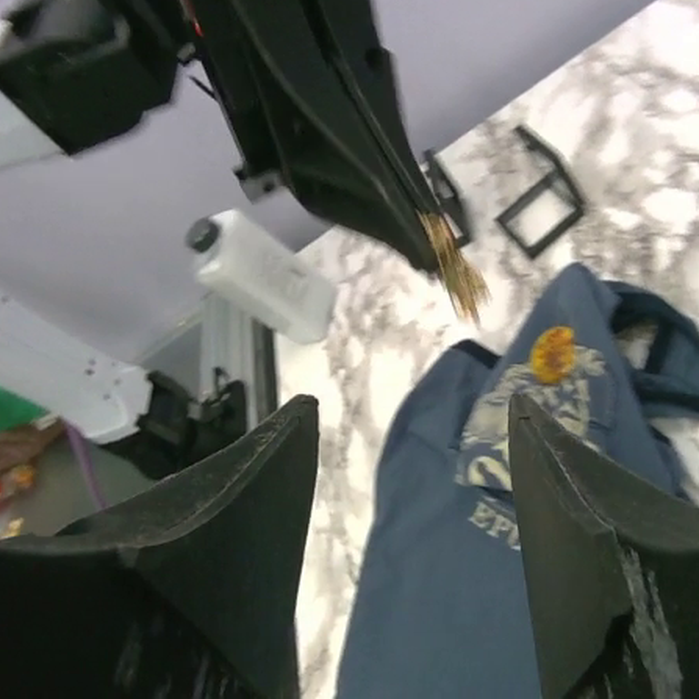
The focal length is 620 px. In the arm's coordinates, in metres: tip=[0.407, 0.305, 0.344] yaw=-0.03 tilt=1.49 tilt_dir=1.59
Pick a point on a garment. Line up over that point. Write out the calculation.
Garment: pixel (438, 629)
Going straight down, the gripper lands at: (694, 612)
Error right in the image ≈ -0.188 m
Error up in the image ≈ 0.006 m, after correcting for the viewing angle (in raw pixels, the point is below the landing spot)
Image right, in the arm's axes = (cos(yaw), sin(yaw)) = (cos(-0.03), sin(-0.03)) = (1.000, -0.030)
Image up, in the arm's axes = (-sin(yaw), cos(yaw)) = (0.030, 1.000)
Move = error right × image right + error up × image up = -0.188 × (1.000, -0.030) + 0.006 × (0.030, 1.000) = (-0.188, 0.012) m
New position = tip + move = (0.407, 0.305) + (-0.188, 0.012) = (0.219, 0.317) m
Length of the move = √((-0.188)² + 0.012²) = 0.188 m
Already lined up (within 0.02 m)? 0.188 ≥ 0.02, so no
